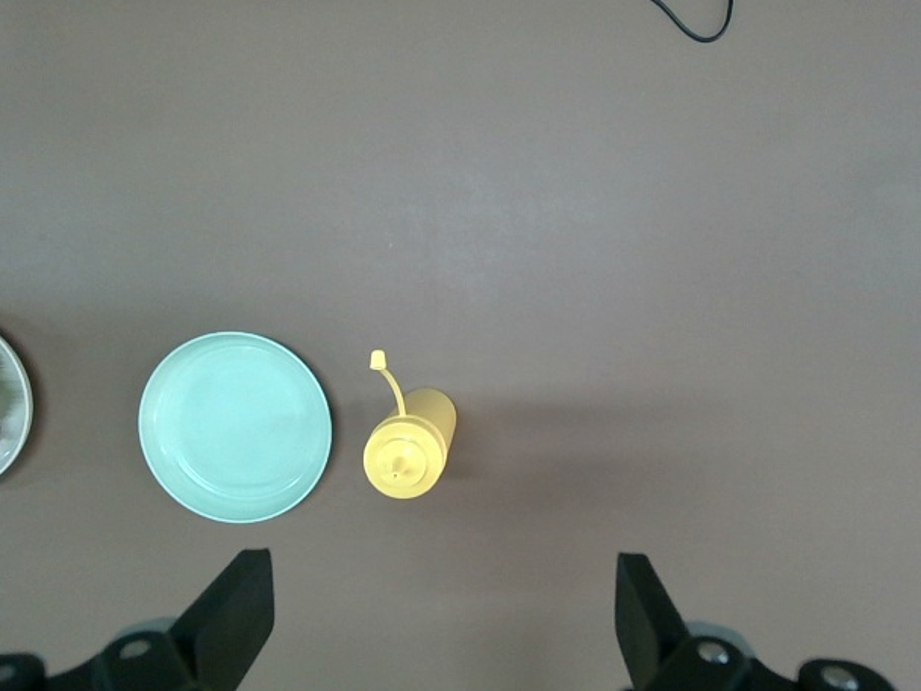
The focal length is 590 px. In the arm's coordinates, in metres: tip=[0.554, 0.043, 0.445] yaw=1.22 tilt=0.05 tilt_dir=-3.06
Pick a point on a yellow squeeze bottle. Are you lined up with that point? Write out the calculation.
Yellow squeeze bottle: at (405, 453)
Going straight down, the gripper lands at: (483, 381)
Error right in the image ~ -0.055 m
Error up in the image ~ -0.032 m
Image right, in the arm's axes = (cos(yaw), sin(yaw)) = (cos(1.22), sin(1.22)) = (0.344, 0.939)
Image up, in the arm's axes = (-sin(yaw), cos(yaw)) = (-0.939, 0.344)
Move = error right * image right + error up * image up = -0.055 * (0.344, 0.939) + (-0.032) * (-0.939, 0.344) = (0.011, -0.063) m
New position = tip + move = (0.554, 0.043) + (0.011, -0.063) = (0.565, -0.020) m
Distance to move = sqrt(0.011**2 + (-0.063)**2) = 0.064 m
Lined up (within 0.02 m)? 0.064 >= 0.02, so no
